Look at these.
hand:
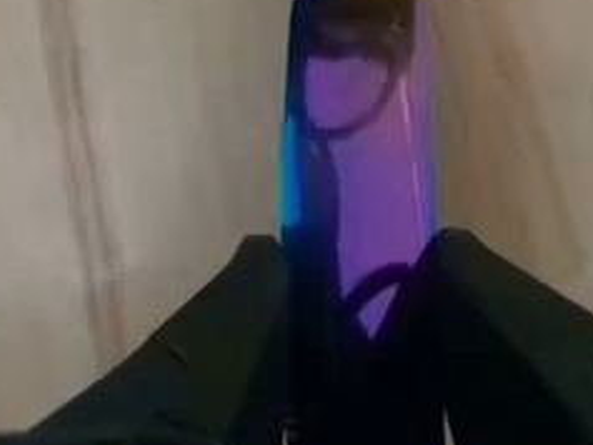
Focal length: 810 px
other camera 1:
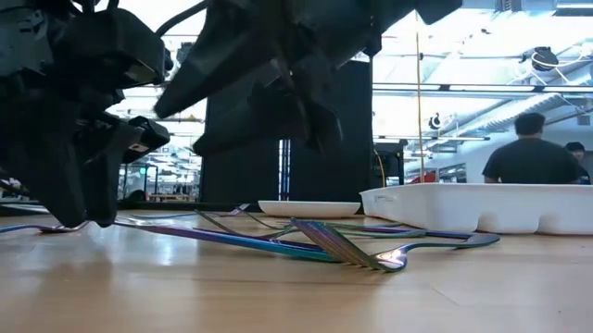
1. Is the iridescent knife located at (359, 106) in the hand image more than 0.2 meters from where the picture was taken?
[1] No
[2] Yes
[1]
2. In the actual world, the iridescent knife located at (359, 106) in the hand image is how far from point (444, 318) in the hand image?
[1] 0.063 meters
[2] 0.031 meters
[2]
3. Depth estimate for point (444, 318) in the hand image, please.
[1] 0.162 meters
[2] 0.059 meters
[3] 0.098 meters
[3]
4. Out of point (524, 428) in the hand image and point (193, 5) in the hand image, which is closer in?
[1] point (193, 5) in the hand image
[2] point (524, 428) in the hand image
[2]
